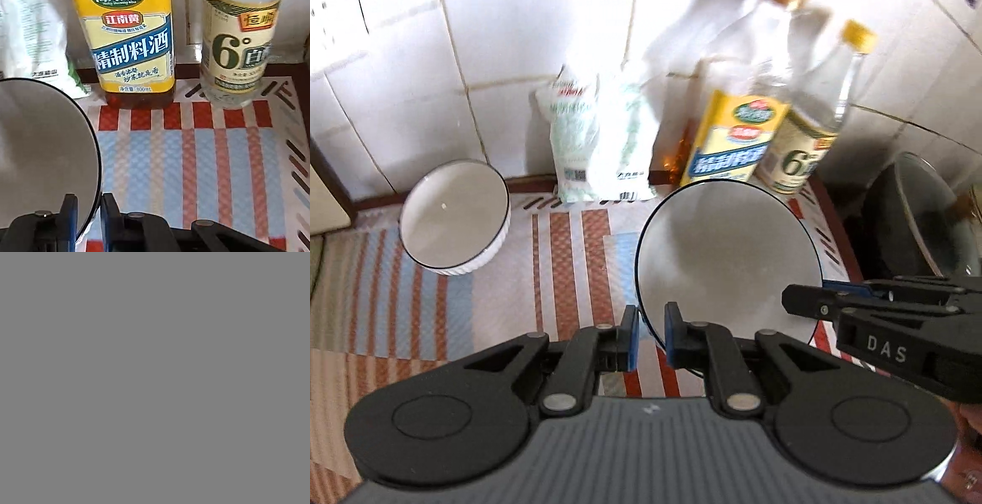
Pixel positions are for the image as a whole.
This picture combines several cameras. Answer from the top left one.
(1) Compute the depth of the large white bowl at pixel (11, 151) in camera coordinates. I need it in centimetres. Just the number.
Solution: 16.6
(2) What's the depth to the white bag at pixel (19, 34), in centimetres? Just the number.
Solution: 27.4
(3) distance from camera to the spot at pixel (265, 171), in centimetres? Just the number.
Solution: 28.0
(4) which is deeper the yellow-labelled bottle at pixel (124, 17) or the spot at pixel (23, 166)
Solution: yellow-labelled bottle at pixel (124, 17)
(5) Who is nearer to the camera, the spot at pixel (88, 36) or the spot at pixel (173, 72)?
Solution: spot at pixel (88, 36)
